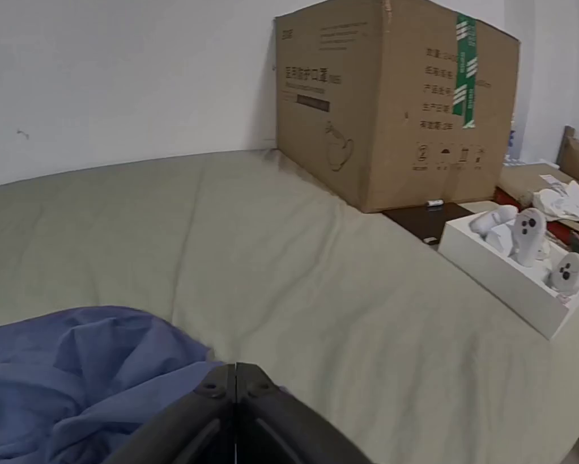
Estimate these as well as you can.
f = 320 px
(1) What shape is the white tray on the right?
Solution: It's rectangular.
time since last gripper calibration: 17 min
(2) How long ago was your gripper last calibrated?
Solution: 17 minutes ago.
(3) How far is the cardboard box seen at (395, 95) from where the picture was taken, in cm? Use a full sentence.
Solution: The cardboard box seen at (395, 95) sits 62 cm from the camera.
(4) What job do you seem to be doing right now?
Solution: I seem to be handling the crumpled blue cloth, perhaps to fold or move it.
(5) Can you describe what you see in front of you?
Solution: I see a rumpled blue cloth on a wide surface covered in pale greenish-beige fabric, with a big brown carton and a white tray of white objects with dark spots further back, and my black gripper at the bottom.
